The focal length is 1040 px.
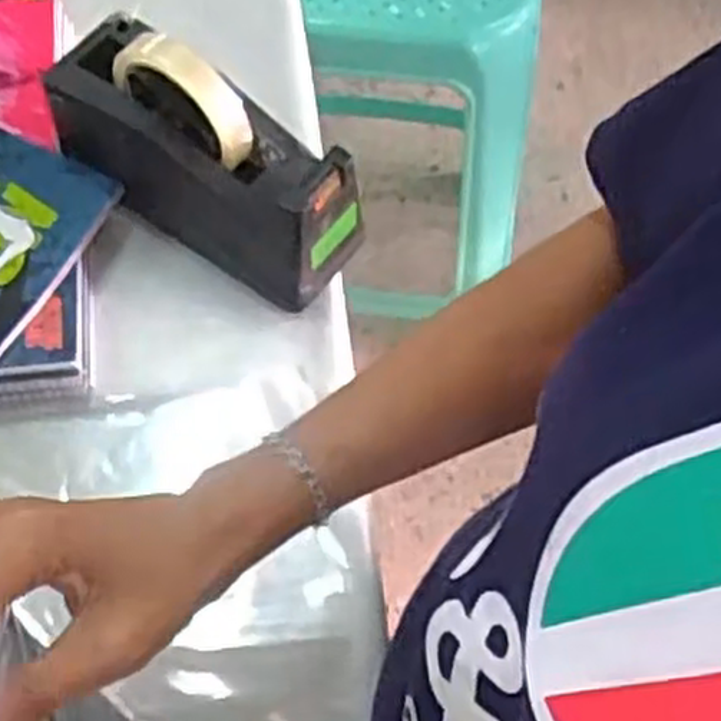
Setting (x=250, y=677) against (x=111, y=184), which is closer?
(x=250, y=677)

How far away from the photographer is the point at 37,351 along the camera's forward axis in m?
0.564

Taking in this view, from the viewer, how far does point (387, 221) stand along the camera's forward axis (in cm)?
157.0

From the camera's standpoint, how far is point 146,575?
1.165 ft

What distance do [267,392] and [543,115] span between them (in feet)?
4.001

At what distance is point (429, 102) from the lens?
56.79 inches

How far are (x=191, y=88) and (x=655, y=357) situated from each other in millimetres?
359

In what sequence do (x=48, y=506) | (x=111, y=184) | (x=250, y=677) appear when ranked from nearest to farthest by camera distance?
(x=48, y=506)
(x=250, y=677)
(x=111, y=184)

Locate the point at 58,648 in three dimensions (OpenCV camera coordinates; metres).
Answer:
(-0.101, 0.095, 0.335)

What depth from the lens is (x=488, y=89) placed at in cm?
112.0

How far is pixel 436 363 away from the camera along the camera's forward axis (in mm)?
423

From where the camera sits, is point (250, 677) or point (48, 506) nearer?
point (48, 506)

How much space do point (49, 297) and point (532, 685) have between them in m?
0.373

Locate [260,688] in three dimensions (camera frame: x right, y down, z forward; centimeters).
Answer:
(-5.2, 16.5, 52.2)

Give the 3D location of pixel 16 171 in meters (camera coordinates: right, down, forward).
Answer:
(-0.212, -0.116, 0.614)

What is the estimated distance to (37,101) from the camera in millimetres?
636

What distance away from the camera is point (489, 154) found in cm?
116.8

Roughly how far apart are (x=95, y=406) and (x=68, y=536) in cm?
24.6

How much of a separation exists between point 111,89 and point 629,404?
1.320 ft

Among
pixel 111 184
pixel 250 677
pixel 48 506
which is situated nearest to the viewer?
pixel 48 506

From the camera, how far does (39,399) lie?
0.570 metres

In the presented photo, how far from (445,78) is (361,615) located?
70.4 centimetres
